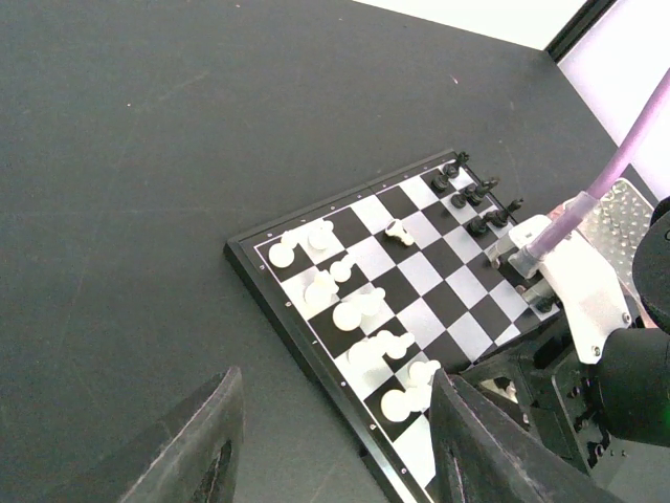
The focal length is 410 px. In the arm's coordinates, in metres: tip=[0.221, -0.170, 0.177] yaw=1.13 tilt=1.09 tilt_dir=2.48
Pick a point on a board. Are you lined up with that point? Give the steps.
Board: pixel (462, 309)
Spot straight below the gripper: (219, 473)
Error right in the picture ≈ 0.170 m
Error up in the picture ≈ 0.127 m
Picture right, in the arm's axes = (cos(yaw), sin(yaw)) = (cos(1.13), sin(1.13)) = (0.427, 0.904)
Picture up, in the arm's axes = (-sin(yaw), cos(yaw)) = (-0.904, 0.427)
Move = error right × picture right + error up × picture up = 0.170 × (0.427, 0.904) + 0.127 × (-0.904, 0.427) = (-0.042, 0.208) m
Target = tip + move = (0.221, -0.170) + (-0.042, 0.208) = (0.179, 0.038) m
Distance to move = √((-0.042)² + 0.208²) = 0.212 m
Lined up (within 0.02 m)? 0.212 ≥ 0.02, so no
